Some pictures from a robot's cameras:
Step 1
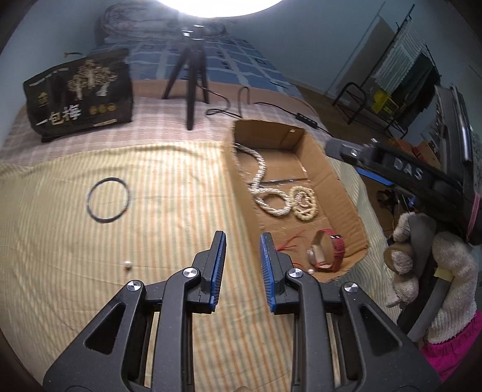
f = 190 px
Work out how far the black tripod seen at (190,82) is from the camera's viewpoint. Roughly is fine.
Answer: About 292 millimeters.
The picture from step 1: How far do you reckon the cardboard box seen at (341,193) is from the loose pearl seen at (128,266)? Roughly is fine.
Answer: About 335 millimeters.
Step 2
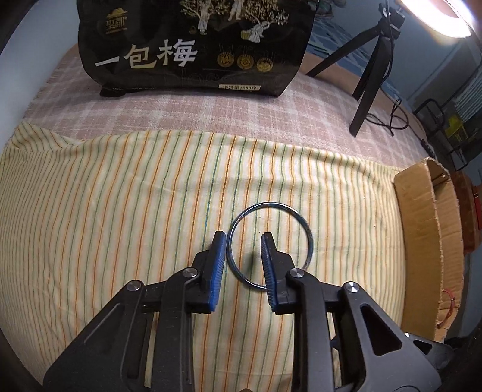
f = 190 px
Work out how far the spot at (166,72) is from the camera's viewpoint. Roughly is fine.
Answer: About 152 millimeters.
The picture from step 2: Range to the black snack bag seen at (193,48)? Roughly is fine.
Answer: About 137 millimeters.
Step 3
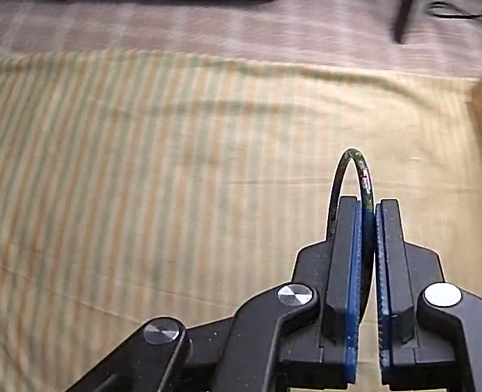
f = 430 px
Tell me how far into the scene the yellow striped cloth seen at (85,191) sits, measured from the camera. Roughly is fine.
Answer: About 270 millimeters.
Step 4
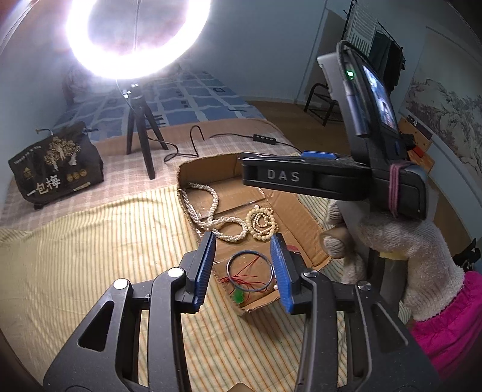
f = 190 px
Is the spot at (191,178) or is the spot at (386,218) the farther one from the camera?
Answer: The spot at (191,178).
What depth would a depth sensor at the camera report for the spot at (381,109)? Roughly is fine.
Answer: About 84 millimeters.
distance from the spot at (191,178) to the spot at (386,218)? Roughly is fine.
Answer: About 323 millimeters.
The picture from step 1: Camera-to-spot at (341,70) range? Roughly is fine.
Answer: About 1548 millimeters.
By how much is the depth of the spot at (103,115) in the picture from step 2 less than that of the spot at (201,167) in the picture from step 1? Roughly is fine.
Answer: 143 millimeters.
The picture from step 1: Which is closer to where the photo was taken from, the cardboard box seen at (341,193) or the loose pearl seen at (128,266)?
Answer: The loose pearl.
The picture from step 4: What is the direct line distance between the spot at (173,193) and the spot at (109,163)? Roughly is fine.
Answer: About 215 millimeters.
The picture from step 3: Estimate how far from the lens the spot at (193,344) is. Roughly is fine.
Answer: About 80 millimeters.
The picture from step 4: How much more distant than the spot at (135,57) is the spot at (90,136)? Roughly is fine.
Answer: About 237 millimeters.
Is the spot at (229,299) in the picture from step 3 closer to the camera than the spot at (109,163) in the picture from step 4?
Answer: Yes.
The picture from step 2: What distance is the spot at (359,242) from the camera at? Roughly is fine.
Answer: About 153 millimeters.
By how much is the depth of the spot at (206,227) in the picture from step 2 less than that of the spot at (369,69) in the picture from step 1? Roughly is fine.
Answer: 1361 millimeters.
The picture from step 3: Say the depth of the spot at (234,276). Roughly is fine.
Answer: About 261 millimeters.
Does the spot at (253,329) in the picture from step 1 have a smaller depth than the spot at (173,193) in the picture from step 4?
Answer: Yes.
